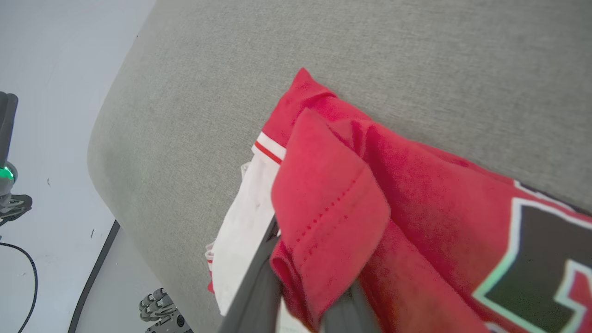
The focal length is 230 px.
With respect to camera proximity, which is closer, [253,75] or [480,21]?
[480,21]

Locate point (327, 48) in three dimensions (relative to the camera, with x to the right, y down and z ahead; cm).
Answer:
(2.5, -11.1, 18.6)

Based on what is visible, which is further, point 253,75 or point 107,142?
point 107,142

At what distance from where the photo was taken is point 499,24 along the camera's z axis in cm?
12.9

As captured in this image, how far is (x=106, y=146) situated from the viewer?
415 millimetres

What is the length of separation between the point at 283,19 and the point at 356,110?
5.95 inches

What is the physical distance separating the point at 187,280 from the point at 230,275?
107mm

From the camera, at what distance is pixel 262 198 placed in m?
0.15

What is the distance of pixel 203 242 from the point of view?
0.733 feet

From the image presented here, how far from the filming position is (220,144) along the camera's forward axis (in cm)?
23.0

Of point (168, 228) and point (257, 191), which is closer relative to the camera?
point (257, 191)

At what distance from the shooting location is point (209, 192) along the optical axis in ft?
0.74

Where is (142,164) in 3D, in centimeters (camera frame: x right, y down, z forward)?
(-21.6, -2.8, 31.9)

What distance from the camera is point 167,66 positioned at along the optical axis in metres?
0.34

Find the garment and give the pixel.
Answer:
(333, 208)

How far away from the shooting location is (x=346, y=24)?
18.4 centimetres

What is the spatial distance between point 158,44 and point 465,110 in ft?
1.51

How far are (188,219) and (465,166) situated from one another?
9.55 inches
